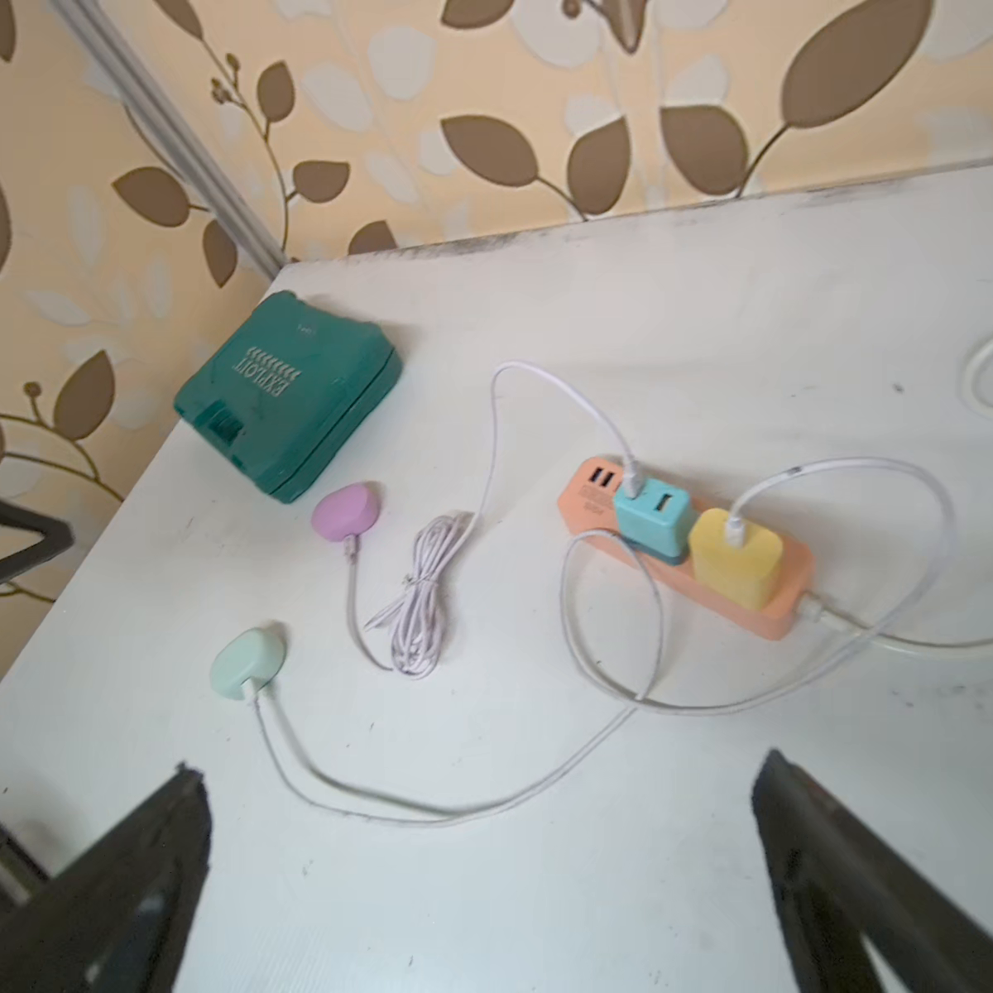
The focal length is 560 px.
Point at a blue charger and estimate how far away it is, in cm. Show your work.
Pixel: (653, 515)
Edges: (640, 550), (667, 483)
Size in pixels = sqrt((667 - 640)^2 + (550 - 483)^2) = 72 px
Physical size: about 4.1 cm
Distance from the camera = focal length * physical size / size in pixels = 560 * 4.1 / 72 = 31.9 cm
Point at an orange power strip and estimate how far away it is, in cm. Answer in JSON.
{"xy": [775, 616], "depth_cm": 30.7}
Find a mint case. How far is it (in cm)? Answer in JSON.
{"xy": [249, 659], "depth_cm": 46.7}
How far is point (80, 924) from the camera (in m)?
0.07
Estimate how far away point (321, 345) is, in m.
0.60
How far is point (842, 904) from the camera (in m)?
0.08
